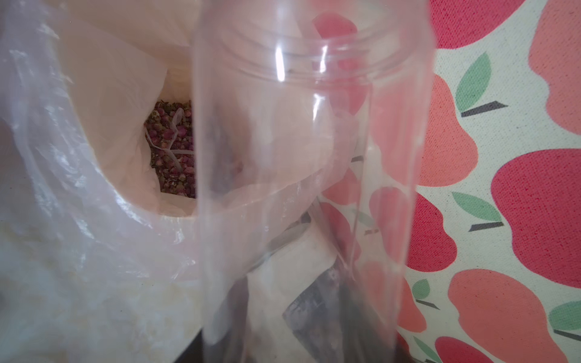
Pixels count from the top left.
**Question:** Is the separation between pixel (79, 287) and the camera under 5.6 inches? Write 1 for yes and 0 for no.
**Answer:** 0

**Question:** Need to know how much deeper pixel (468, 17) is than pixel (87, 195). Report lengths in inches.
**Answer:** 5.3

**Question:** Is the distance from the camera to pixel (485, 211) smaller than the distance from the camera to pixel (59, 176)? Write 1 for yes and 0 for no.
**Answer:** 0

